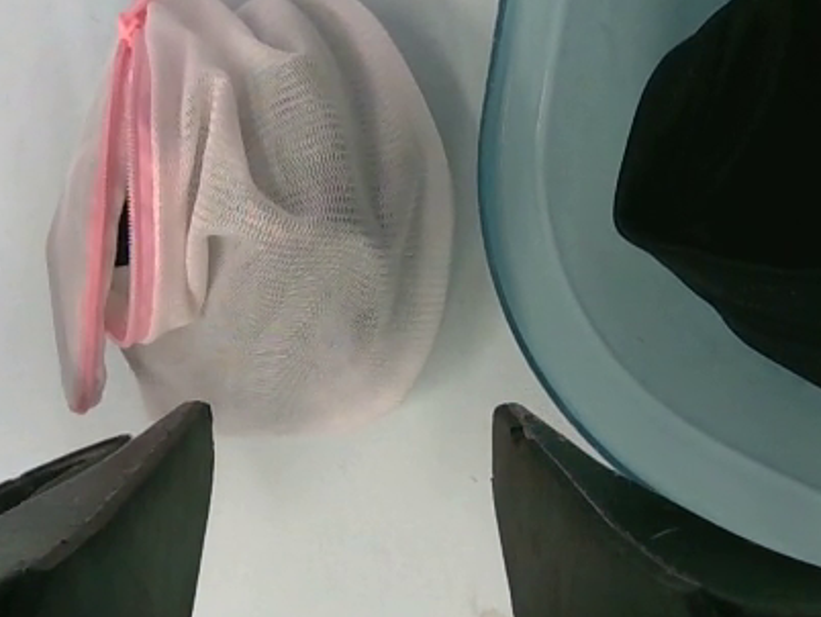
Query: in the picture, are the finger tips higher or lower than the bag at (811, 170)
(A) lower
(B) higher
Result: A
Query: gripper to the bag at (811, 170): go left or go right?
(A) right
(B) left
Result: A
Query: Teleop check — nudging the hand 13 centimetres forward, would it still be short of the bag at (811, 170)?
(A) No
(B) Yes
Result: A
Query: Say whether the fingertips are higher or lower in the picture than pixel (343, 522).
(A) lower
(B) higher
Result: B
